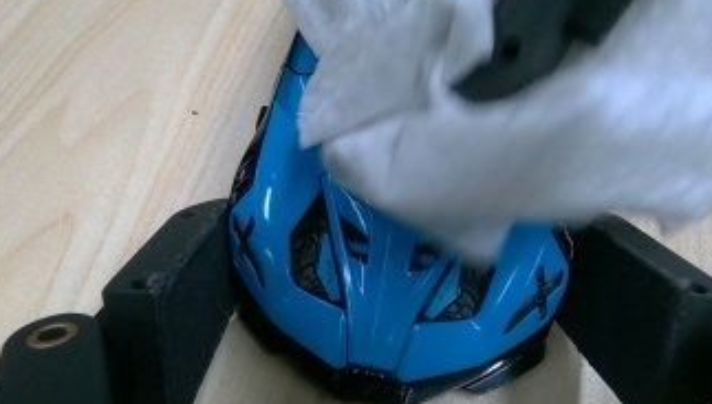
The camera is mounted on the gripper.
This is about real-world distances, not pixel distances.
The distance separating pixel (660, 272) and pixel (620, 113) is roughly 2.4 centimeters.
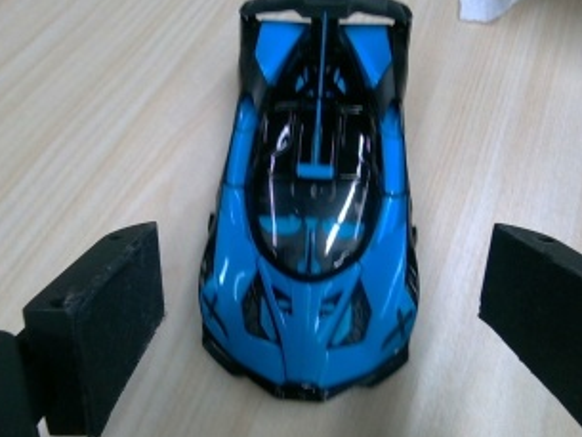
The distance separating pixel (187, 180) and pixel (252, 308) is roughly 6.9 centimeters.
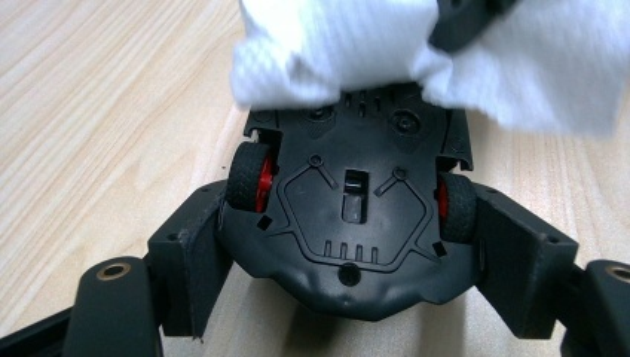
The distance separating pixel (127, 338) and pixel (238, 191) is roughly 3.9 centimeters.
